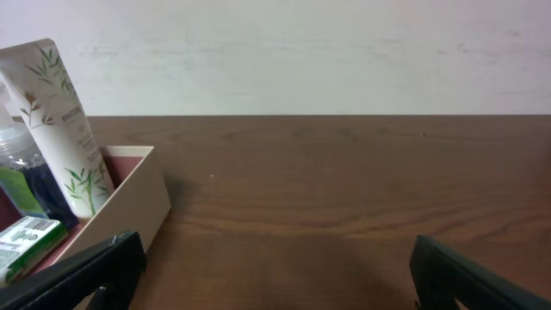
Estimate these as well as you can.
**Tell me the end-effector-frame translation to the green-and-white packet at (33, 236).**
0.256m to the left / 0.131m down / 0.157m forward.

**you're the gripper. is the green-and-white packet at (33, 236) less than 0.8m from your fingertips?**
Yep.

